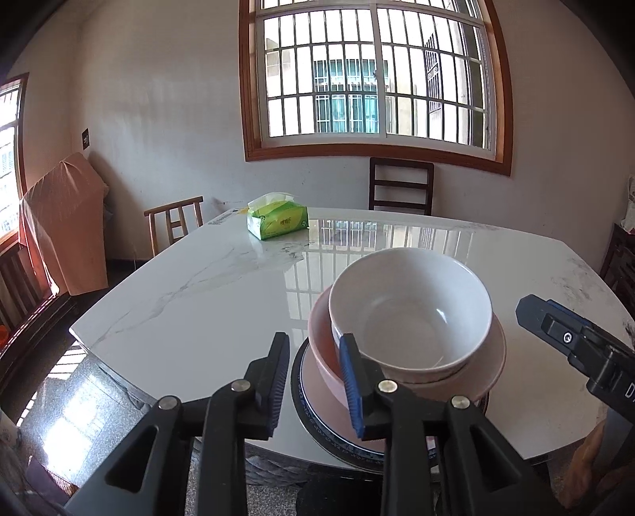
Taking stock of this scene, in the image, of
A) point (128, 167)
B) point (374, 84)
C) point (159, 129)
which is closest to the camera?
point (374, 84)

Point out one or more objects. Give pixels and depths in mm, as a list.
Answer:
- white bowl (410, 310): 187 mm
- marble table (206, 301): 359 mm
- pink bowl (323, 349): 148 mm
- blue-rimmed plate (313, 413): 165 mm

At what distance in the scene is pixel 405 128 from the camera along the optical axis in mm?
1145

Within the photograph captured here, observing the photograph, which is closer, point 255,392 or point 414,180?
point 255,392

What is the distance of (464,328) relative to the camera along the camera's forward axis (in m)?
0.149

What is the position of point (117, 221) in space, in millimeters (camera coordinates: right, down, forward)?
(-1777, -484, 1653)

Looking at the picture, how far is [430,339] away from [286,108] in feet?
5.025

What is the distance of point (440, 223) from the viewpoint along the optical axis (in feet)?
2.077

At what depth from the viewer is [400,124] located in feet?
3.738

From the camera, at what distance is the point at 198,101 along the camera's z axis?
108.8 centimetres

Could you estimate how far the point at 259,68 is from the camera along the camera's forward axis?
1.050 meters

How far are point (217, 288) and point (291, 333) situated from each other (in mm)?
172

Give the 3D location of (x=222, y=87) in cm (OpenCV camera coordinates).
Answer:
(-52.4, -107.7, 103.1)

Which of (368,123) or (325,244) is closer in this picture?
(325,244)

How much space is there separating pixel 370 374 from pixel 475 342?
96mm

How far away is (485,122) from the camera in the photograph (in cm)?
96.3

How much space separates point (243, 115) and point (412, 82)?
3.242 feet

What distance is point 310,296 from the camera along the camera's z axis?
0.361 metres
